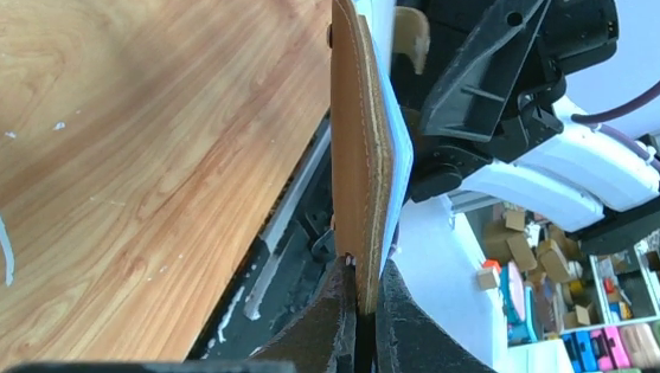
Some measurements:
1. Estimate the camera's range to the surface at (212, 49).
411 mm
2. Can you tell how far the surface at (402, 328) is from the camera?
90 mm
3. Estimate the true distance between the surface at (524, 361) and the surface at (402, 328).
3688 mm
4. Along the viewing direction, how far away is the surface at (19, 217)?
244 mm
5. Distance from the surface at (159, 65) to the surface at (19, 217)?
148 mm
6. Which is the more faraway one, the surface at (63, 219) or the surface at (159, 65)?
the surface at (159, 65)
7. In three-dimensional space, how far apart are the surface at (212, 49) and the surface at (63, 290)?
227 mm
